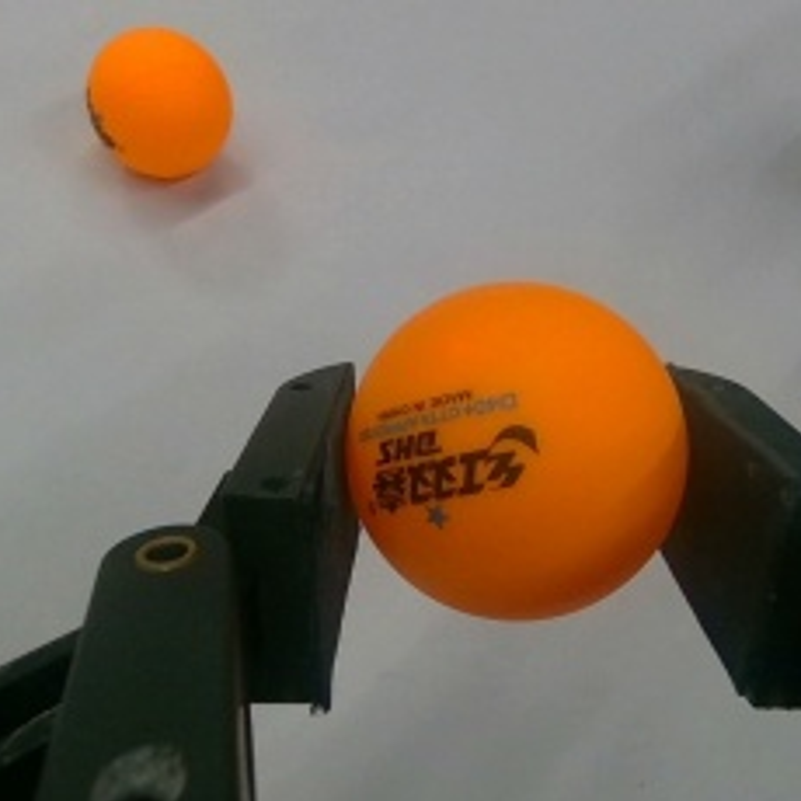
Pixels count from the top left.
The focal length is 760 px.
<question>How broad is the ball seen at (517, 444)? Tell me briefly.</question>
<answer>4.0 cm</answer>
